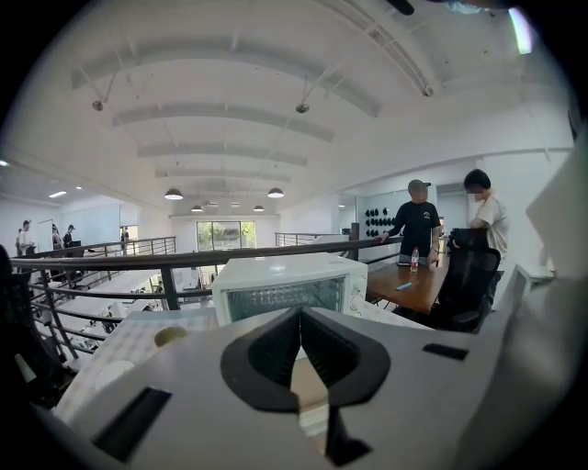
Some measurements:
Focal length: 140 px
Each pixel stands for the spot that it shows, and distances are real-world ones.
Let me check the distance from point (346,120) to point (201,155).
13.4 ft
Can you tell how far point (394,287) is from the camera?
2.6 ft
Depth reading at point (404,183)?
9.4 ft
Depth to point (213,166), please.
13.3 ft
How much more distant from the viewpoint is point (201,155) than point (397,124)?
5.2 ft
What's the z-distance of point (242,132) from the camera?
9.5 ft
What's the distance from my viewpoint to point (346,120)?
8.2 ft
